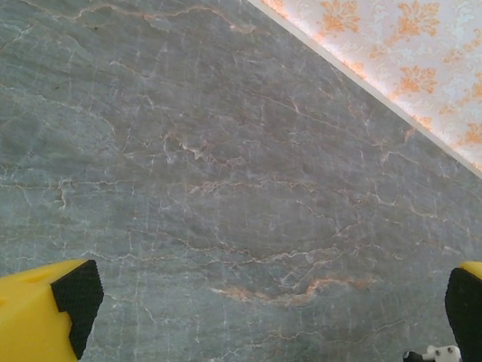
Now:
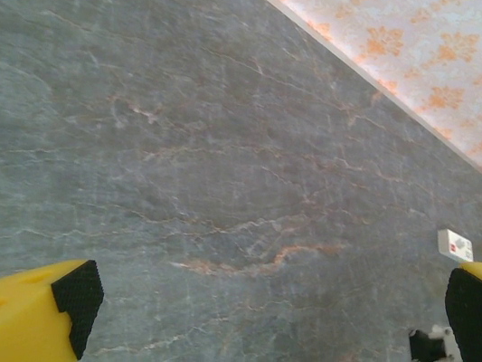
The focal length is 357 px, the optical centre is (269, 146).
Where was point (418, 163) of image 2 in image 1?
[453, 199]
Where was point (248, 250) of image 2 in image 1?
[281, 280]
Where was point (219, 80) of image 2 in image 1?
[258, 119]
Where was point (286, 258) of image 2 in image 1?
[317, 290]
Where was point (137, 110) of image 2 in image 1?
[185, 147]
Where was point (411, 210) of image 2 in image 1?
[445, 247]
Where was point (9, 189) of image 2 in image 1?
[78, 216]
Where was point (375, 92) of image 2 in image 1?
[409, 129]
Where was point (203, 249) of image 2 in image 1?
[239, 277]
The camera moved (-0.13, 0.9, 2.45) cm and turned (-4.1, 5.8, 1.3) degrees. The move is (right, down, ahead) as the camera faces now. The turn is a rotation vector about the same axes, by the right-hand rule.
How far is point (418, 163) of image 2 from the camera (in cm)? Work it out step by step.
Same point in image 1: (453, 199)
Lens distortion: small
Corrected for the turn = (453, 199) rotated by (4.1, -5.8, -1.3) degrees = (409, 168)
Parallax in x = 409 − 418 = -9 px, too small to triangulate
Estimated depth ≈ 49.9 cm
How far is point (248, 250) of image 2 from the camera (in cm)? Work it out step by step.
Same point in image 1: (281, 280)
Lens distortion: small
Corrected for the turn = (281, 280) rotated by (4.1, -5.8, -1.3) degrees = (248, 252)
Parallax in y = 252 − 250 = 2 px, too small to triangulate
Estimated depth ≈ 30.0 cm
